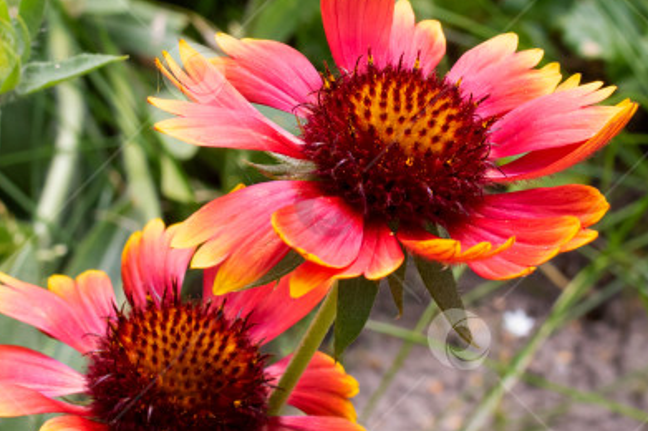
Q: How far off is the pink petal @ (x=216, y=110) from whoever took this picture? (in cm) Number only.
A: 25.1
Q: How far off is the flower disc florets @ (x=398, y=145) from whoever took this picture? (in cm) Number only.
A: 25.7
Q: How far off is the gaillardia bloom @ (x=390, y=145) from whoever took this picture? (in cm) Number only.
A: 25.7
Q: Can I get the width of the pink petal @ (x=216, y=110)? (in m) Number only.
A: 0.010
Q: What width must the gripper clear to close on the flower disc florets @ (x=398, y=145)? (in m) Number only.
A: 0.029
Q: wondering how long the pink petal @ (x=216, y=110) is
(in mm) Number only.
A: 24
